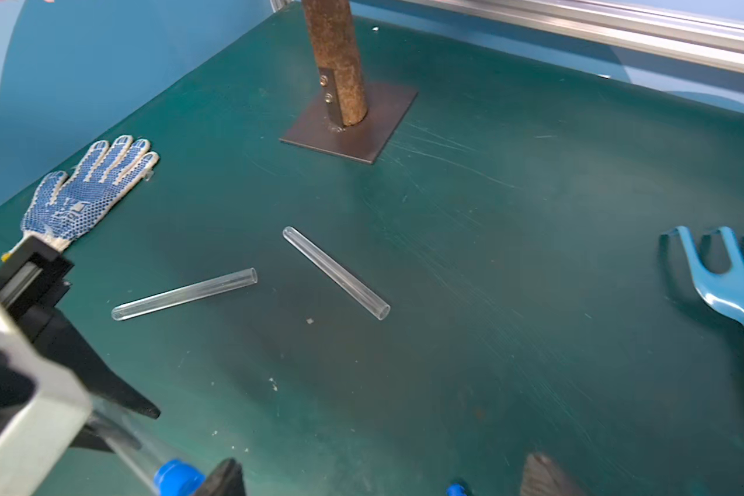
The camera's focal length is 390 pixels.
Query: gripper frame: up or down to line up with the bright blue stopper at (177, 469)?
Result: down
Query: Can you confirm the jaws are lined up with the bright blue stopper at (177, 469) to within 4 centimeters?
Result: no
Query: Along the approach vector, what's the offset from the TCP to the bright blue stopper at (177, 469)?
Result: around 4.4 centimeters
